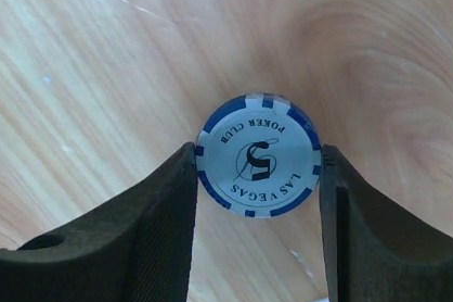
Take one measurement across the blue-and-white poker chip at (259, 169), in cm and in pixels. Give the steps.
Real span: about 4.1 cm
Edge pixels: (259, 93), (259, 217)
Span in the image = 217 - 93 = 124 px
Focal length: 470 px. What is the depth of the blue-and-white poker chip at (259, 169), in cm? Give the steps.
Depth = focal length * real span / span in the image = 470 * 4.1 / 124 = 15.5 cm
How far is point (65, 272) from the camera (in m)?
0.052
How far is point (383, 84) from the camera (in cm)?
14.7
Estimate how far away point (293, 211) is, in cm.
15.9
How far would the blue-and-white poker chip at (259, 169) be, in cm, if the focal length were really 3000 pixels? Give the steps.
Depth = focal length * real span / span in the image = 3000 * 4.1 / 124 = 99.2 cm
